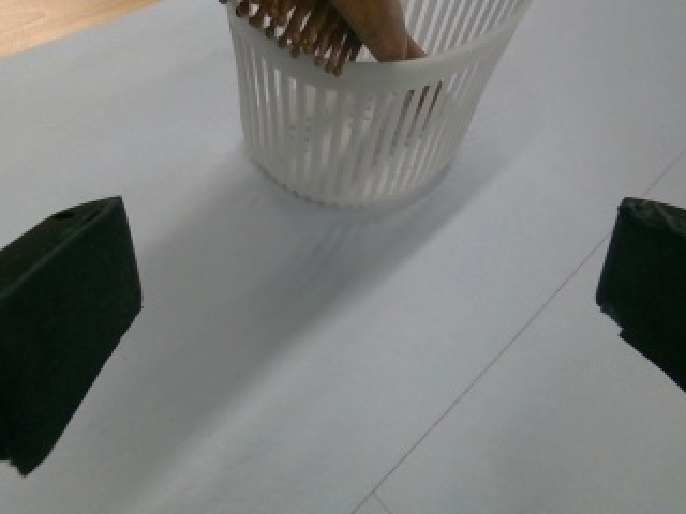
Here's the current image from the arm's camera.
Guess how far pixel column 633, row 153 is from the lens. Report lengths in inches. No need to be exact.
Measured from the camera, pixel column 633, row 153 is 11 inches away.

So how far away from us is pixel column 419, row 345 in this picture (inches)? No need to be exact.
In camera coordinates, pixel column 419, row 345 has a depth of 8 inches.

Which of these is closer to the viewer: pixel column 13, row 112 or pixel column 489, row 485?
In the comparison between pixel column 13, row 112 and pixel column 489, row 485, the closer to the camera is pixel column 489, row 485.

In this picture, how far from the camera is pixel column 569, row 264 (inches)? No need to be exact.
From the viewpoint of this photo, pixel column 569, row 264 is 9 inches away.

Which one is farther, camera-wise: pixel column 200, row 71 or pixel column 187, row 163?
Out of pixel column 200, row 71 and pixel column 187, row 163, the one further from the camera is pixel column 200, row 71.

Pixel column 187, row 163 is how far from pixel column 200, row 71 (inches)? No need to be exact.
A straight line from pixel column 200, row 71 to pixel column 187, row 163 would be 3 inches long.

